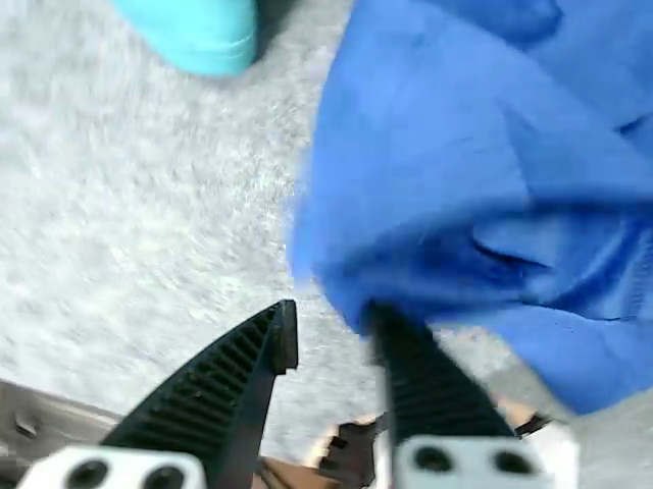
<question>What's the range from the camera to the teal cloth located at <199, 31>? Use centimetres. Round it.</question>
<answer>16 centimetres</answer>
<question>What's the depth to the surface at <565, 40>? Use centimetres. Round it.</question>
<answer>17 centimetres</answer>
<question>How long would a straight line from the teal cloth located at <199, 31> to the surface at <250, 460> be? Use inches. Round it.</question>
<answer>5 inches</answer>
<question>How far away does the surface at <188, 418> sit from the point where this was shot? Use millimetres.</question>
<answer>86 millimetres</answer>
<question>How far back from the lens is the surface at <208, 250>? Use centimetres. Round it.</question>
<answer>22 centimetres</answer>
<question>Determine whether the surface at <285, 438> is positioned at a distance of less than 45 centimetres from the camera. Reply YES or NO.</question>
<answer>YES</answer>
